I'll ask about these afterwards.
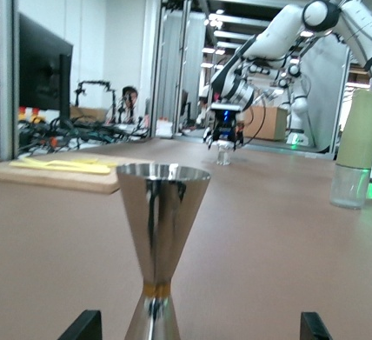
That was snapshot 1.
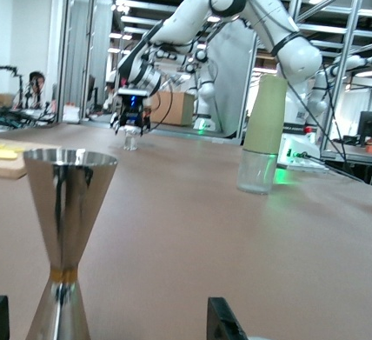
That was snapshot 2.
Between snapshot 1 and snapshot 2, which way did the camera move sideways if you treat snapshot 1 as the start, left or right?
right
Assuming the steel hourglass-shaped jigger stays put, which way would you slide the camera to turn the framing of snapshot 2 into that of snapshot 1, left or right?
left
